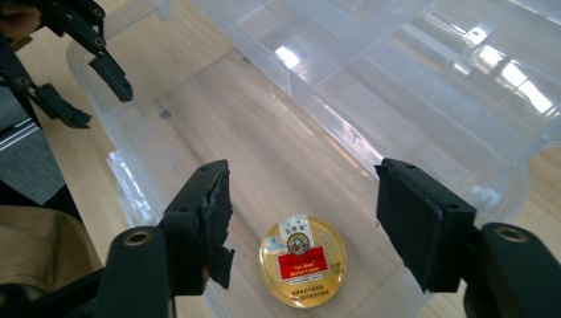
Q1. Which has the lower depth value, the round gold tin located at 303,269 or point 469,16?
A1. The round gold tin located at 303,269

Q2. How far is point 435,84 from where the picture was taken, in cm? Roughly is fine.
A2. 31 centimetres

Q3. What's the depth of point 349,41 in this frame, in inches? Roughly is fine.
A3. 14 inches

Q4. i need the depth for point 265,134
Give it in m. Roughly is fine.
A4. 0.30 metres

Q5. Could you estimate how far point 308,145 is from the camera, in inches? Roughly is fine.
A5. 11 inches

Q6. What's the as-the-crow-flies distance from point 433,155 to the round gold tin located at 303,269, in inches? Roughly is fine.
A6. 7 inches

